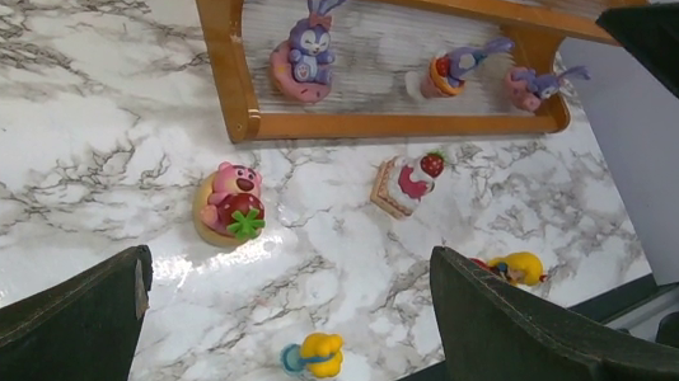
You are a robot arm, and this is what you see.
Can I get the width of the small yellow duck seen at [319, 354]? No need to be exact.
3 centimeters
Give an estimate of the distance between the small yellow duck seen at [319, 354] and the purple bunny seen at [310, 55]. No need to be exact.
25 centimeters
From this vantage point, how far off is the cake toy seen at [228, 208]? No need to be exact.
35 centimeters
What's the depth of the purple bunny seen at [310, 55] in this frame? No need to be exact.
43 centimeters
